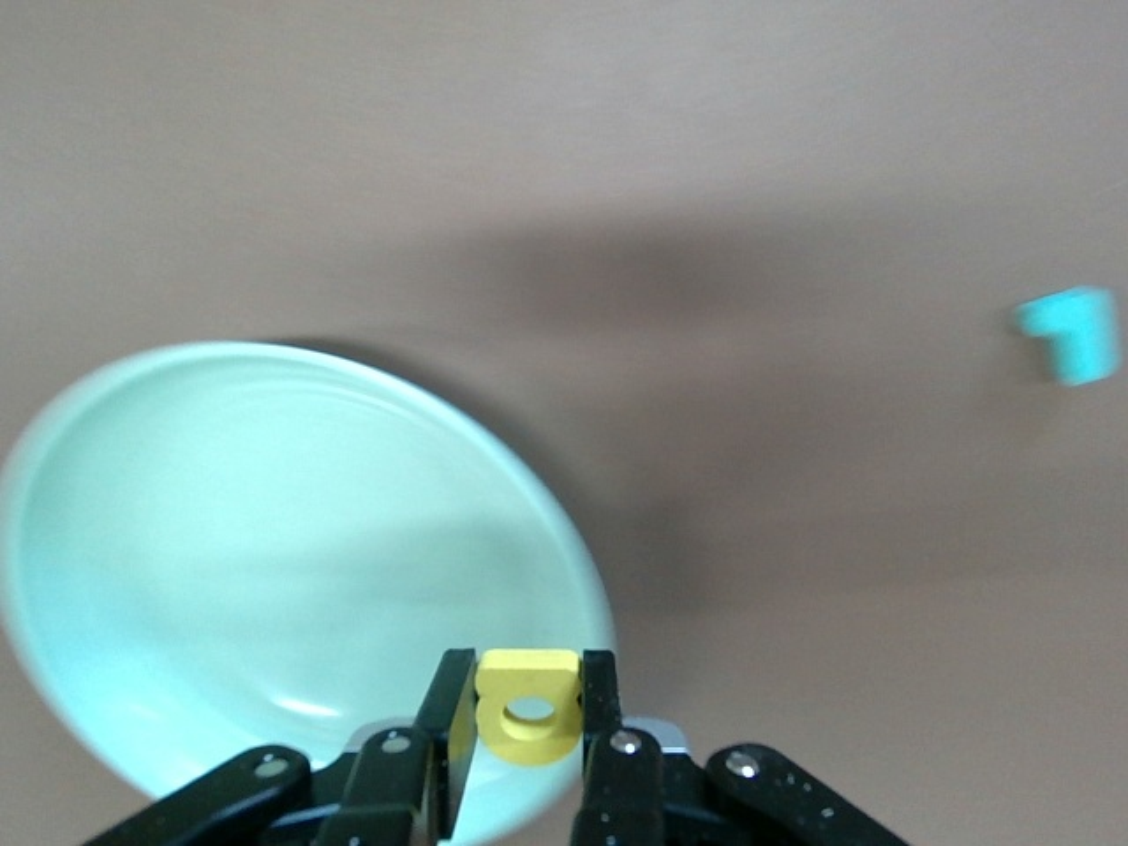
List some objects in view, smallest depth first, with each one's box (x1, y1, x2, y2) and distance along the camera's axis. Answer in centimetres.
1. cyan L-shaped block: [1015, 286, 1121, 386]; 18.2 cm
2. light blue bowl: [0, 342, 613, 844]; 23.4 cm

